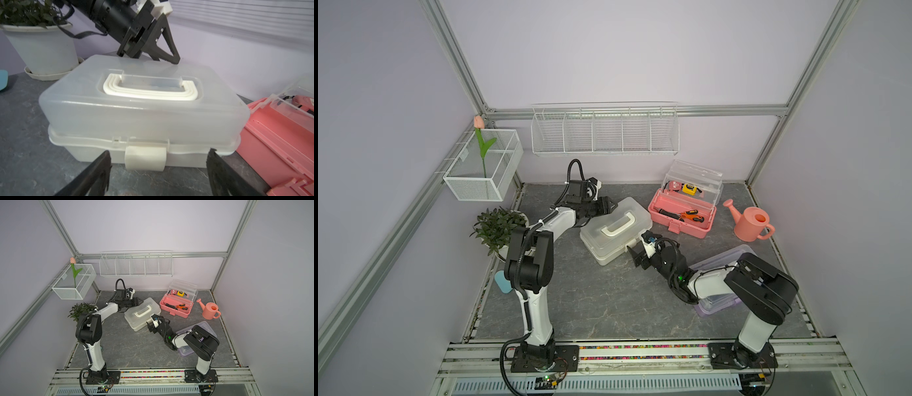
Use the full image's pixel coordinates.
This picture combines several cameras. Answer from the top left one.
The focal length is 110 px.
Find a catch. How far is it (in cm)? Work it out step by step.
Location: (145, 158)
Edges: (124, 157), (166, 159)
Span in the image = sqrt((166 - 124)^2 + (159 - 157)^2) = 42 px
Physical span ≈ 5.4 cm
Depth = focal length * physical span / span in the image = 110 * 5.4 / 42 = 14.1 cm
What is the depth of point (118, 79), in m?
0.165
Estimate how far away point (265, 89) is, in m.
0.368
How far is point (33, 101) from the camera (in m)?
0.292
